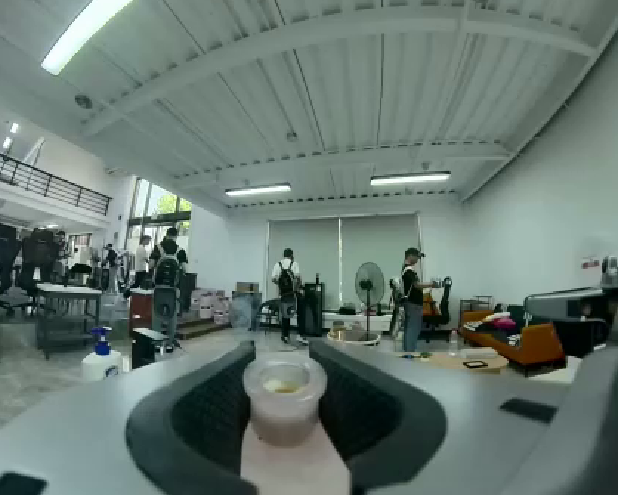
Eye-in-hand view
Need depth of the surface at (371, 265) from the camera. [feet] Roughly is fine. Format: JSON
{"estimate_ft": 14}

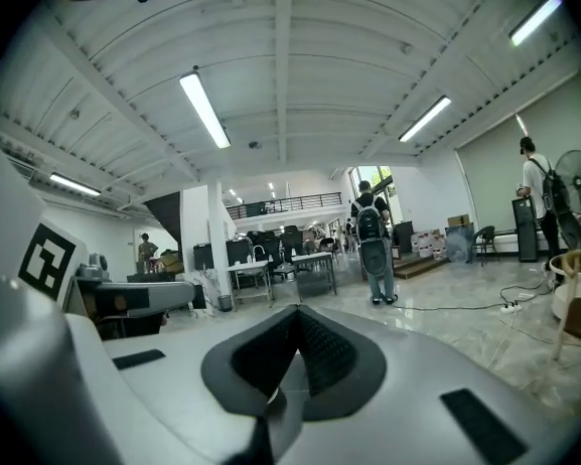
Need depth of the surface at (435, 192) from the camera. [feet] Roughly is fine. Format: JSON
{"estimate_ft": 10}

